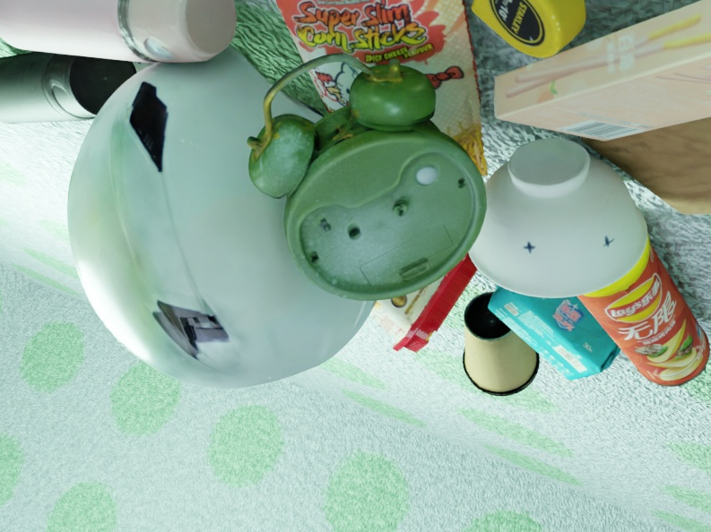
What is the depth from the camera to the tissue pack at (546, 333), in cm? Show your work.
Edges: (497, 288), (596, 374)
Actual span parallel to the image plane: about 12.8 cm
Span in pixels = sqrt((596 - 497)^2 + (374 - 288)^2) = 131 px
Focal length: about 820 px
Depth = focal length * actual span / span in pixels = 820 * 12.8 / 131 = 80.1 cm
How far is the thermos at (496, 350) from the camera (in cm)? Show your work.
Edges: (491, 292), (491, 394)
Actual span parallel to the image plane: about 11.9 cm
Span in pixels = 394 - 292 = 102 px
Depth = focal length * actual span / span in pixels = 820 * 11.9 / 102 = 95.7 cm
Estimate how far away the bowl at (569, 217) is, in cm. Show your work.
Edges: (474, 242), (648, 242)
Actual span parallel to the image plane: about 11.3 cm
Span in pixels = 648 - 474 = 174 px
Depth = focal length * actual span / span in pixels = 820 * 11.3 / 174 = 53.3 cm
